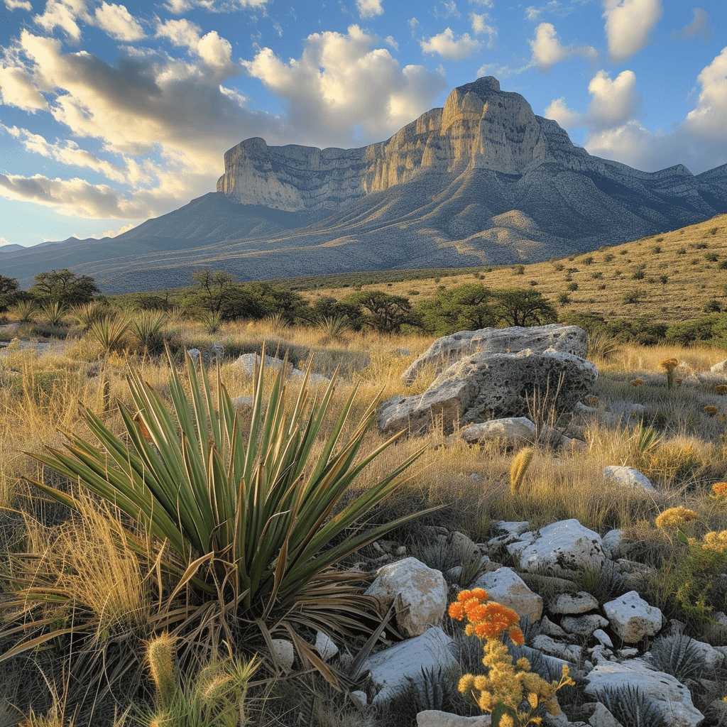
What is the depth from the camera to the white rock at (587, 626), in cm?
198.3
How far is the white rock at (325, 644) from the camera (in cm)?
174.8
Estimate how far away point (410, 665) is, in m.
1.671
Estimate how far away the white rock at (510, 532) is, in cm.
274.2
